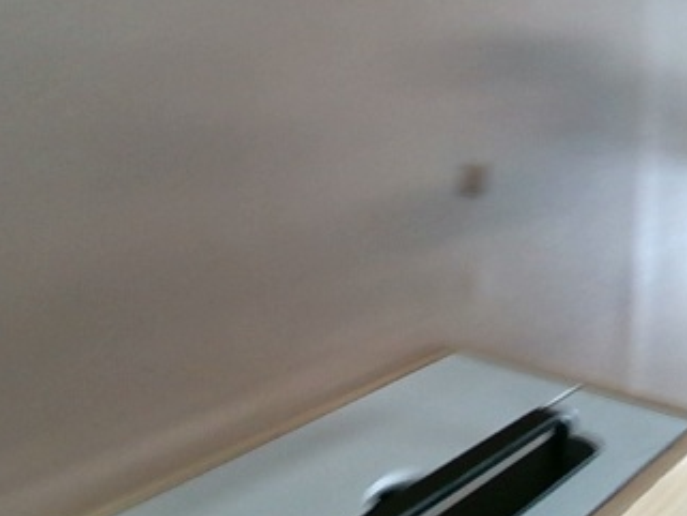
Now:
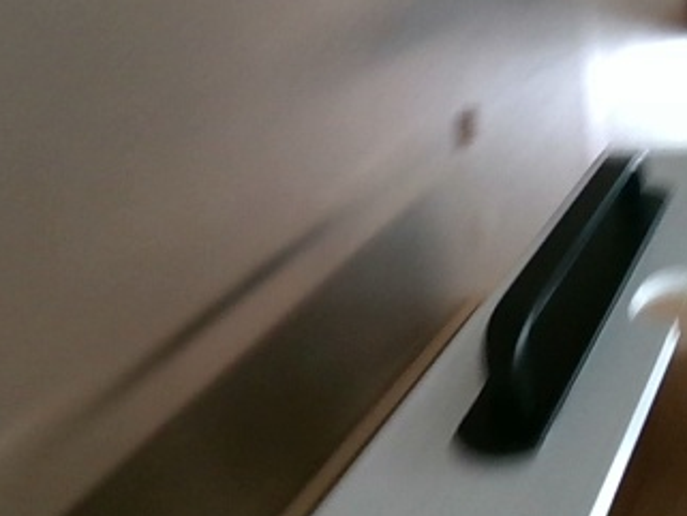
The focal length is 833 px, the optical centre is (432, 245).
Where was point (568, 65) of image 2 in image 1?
[615, 159]
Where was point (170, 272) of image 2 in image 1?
[103, 199]
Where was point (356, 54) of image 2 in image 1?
[350, 75]
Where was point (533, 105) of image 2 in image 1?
[563, 184]
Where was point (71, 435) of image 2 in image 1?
out of view
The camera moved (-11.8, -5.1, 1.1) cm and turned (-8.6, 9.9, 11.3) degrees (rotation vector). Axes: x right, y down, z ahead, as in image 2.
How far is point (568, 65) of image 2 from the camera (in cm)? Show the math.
Match in image 1: (615, 159)
Lens distortion: small
Without the rotation = (615, 159) rotated by (8.6, -9.9, -11.3) degrees = (439, 13)
Disparity in x = 439 - 568 = -129 px
Pixels from centre = 439 - 432 = 7 px
Depth = (focal length × move right - pixels from centre × move ahead) / disparity = (833 × (-11.8) - 7 × 1.1) / (-129) = (-9829.4 - 7.7) / (-129) = -9837.1 / (-129) = 76.3 cm
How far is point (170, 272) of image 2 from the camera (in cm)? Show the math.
Match in image 1: (103, 199)
Lens distortion: small
Without the rotation = (103, 199) rotated by (8.6, -9.9, -11.3) degrees = (-99, 150)
Disparity in x = -99 - 170 = -269 px
Pixels from centre = -99 - 432 = -531 px
Depth = (focal length × move right - pixels from centre × move ahead) / disparity = (833 × (-11.8) - (-531) × 1.1) / (-269) = (-9829.4 - (-584.1)) / (-269) = -9245.3 / (-269) = 34.4 cm
